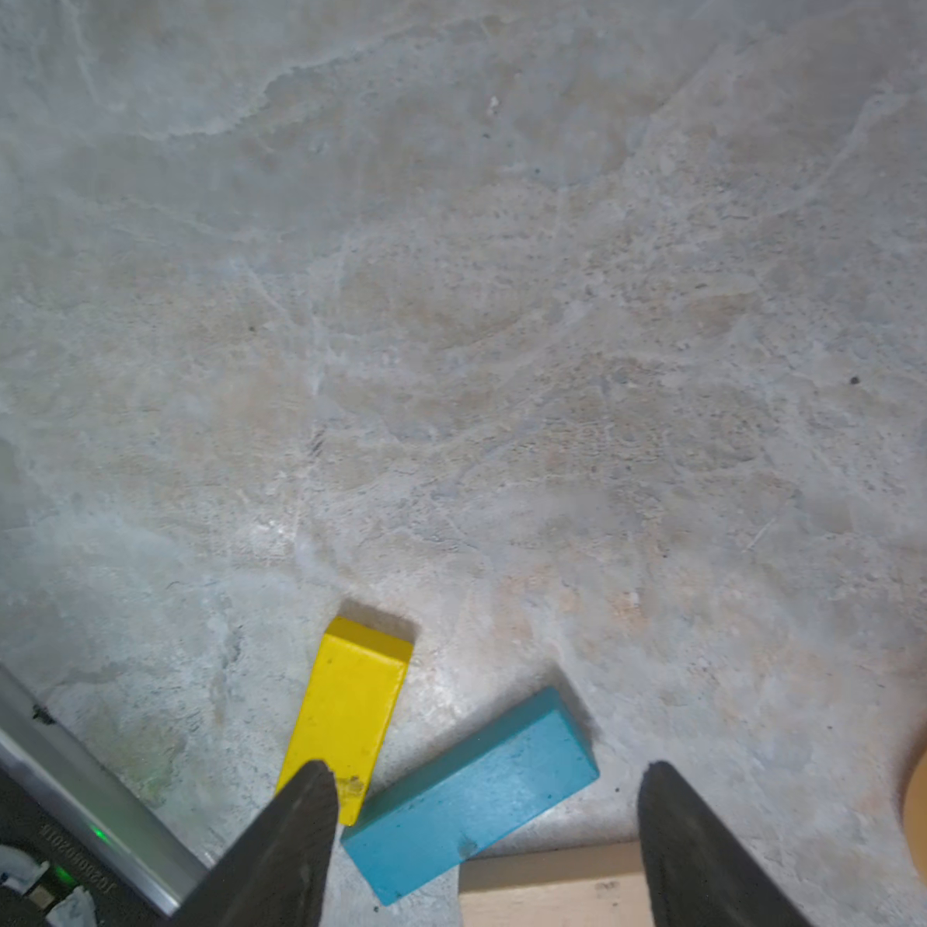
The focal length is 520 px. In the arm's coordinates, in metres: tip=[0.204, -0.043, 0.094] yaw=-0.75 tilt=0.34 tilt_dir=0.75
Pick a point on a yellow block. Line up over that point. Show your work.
Yellow block: at (361, 663)
Where the gripper would land: (483, 604)
Offset right in the image: about -0.039 m
Offset up in the image: about -0.013 m
Image right, in the arm's axes = (cos(yaw), sin(yaw)) = (cos(-0.75), sin(-0.75)) = (0.732, -0.682)
Image up, in the arm's axes = (-sin(yaw), cos(yaw)) = (0.682, 0.732)
Move = offset right * image right + offset up * image up = -0.039 * (0.732, -0.682) + (-0.013) * (0.682, 0.732) = (-0.037, 0.017) m
Target = tip + move = (0.204, -0.043) + (-0.037, 0.017) = (0.167, -0.026) m
Length of the move = sqrt((-0.037)^2 + 0.017^2) = 0.041 m
Already lined up (within 0.02 m)? 0.041 >= 0.02, so no
